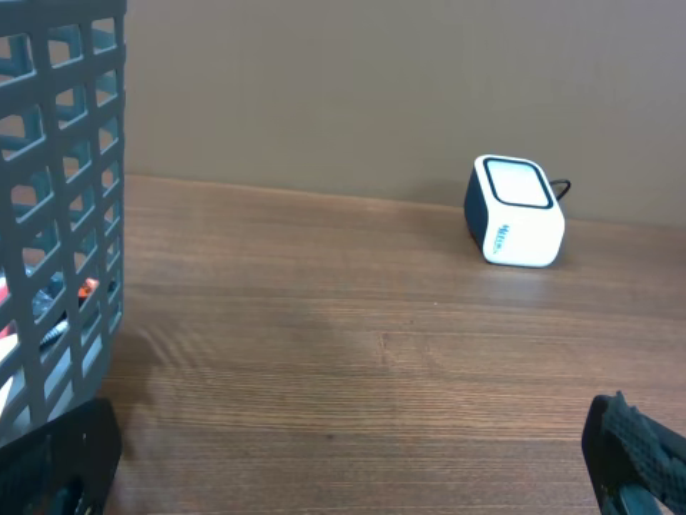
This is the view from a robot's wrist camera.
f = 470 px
Between point column 390, row 375 and the scanner located at column 518, row 213, the greater distance from the camera belongs to the scanner located at column 518, row 213.
In this image, the depth of point column 400, row 478 is roughly 27.5 centimetres.
The estimated depth of point column 472, row 22 from the camera is 53.8 centimetres.
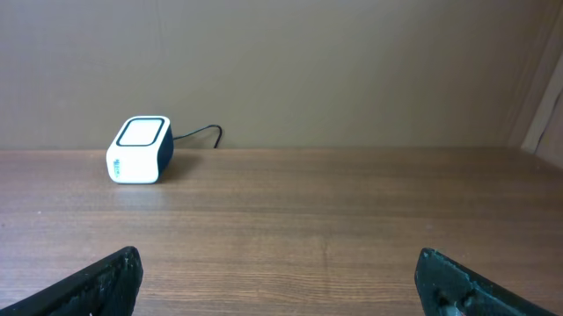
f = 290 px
Between point column 318, row 64 and the scanner located at column 139, row 150, the greater distance from the camera belongs to point column 318, row 64.
In this image, the depth of point column 537, row 59 is roughly 56.6 centimetres.
The estimated depth of point column 290, row 153 from the camera is 62.2 centimetres.
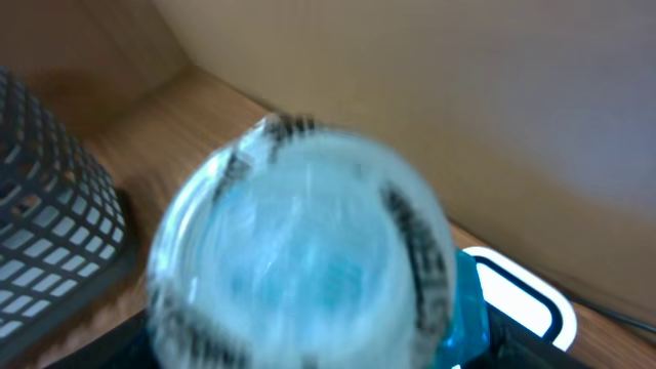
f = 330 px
Between point column 626, row 321 and point column 22, row 93, the greater distance from the camera belongs to point column 22, row 93.
In this image, the depth of point column 619, row 103 is roughly 16.9 centimetres.
The estimated depth of point column 28, row 174 from the camera is 32.1 centimetres.
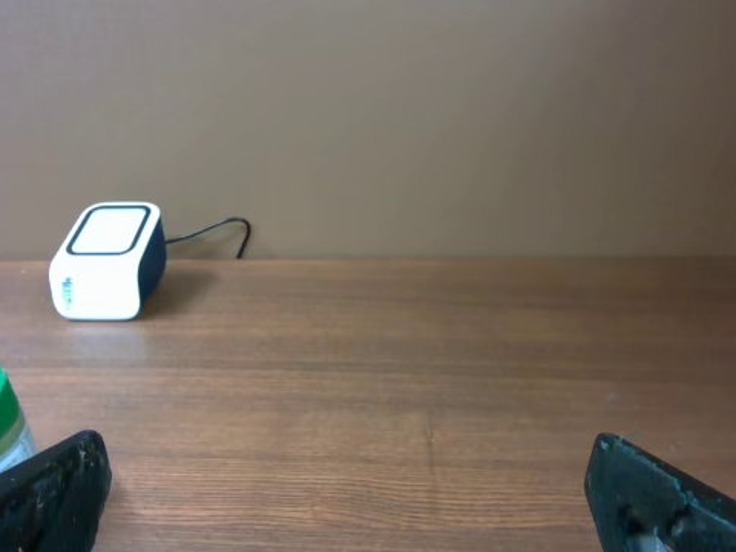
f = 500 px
Between the white scanner located at column 109, row 261 and point column 181, row 499, the greater distance from the camera belongs to the white scanner located at column 109, row 261.
In this image, the depth of point column 399, row 71 is roughly 55.6 centimetres.
The estimated depth of point column 2, row 232 from the camera is 62.3 centimetres.
